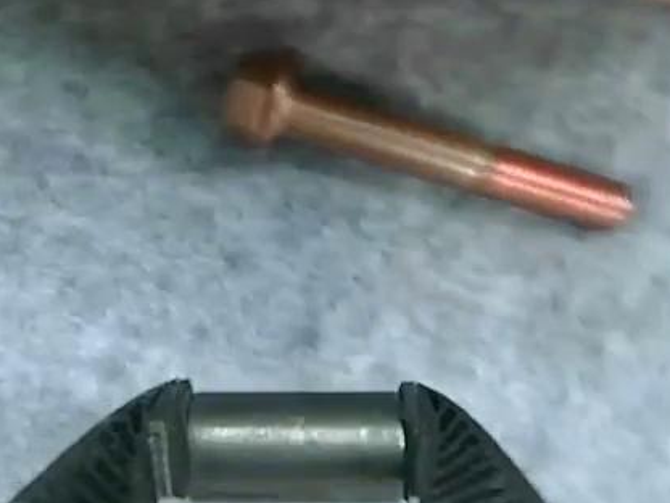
Question: distance from camera to the bolt at (417,157) in centimetres?
Answer: about 12.8 cm

Question: Which one is farther, camera-wise: point (472,295) or the sleeve at (292,452)?
Answer: point (472,295)

Question: depth of point (16,176)
I need it in centimetres.
Answer: about 13.8 cm

